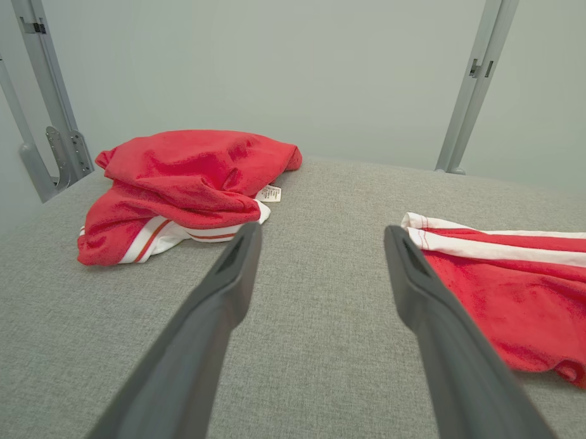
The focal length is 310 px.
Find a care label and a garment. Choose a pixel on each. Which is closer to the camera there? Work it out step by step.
Care label: pixel (270, 194), depth: about 34.3 cm
Garment: pixel (202, 185), depth: about 24.3 cm
Comparison: 24.3 < 34.3
Answer: garment
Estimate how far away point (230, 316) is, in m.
0.078
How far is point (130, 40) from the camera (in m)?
0.663
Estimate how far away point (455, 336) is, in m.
0.064
